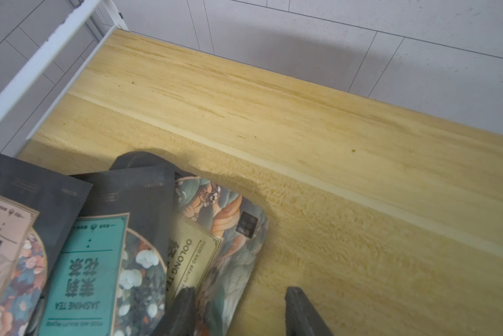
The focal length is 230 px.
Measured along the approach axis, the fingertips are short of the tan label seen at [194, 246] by 1.5 cm.
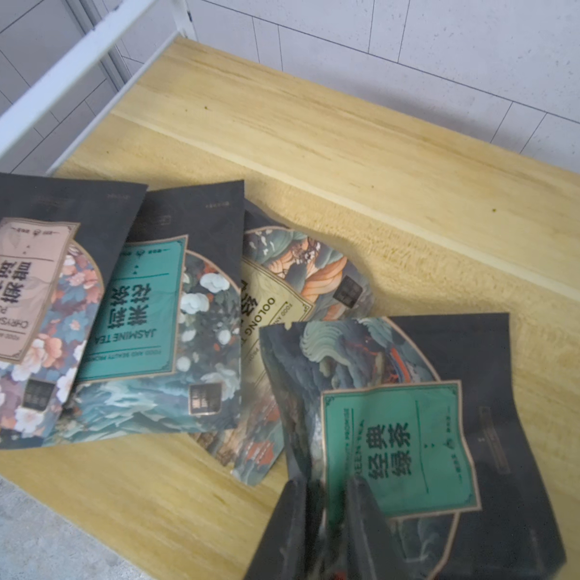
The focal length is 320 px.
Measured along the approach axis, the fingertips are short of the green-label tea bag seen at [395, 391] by 1.9 cm.
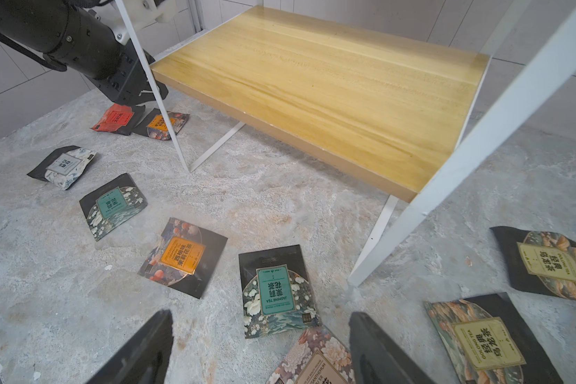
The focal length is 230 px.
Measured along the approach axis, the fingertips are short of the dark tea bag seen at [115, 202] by 25.3 cm.
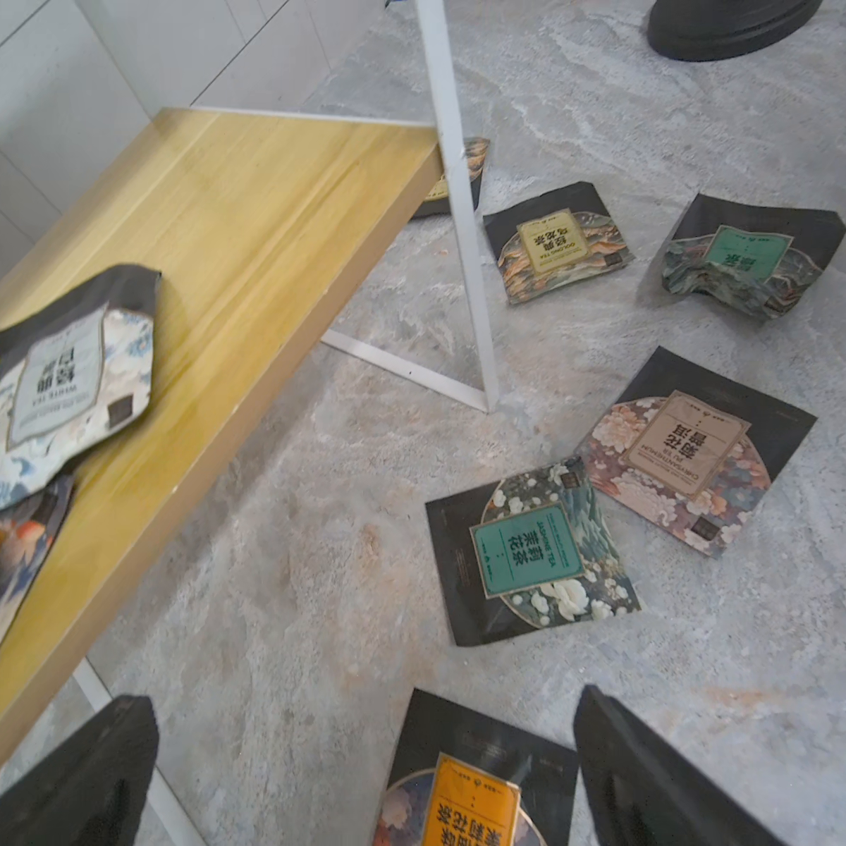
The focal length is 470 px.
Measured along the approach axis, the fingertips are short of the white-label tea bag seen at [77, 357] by 9.9 cm.
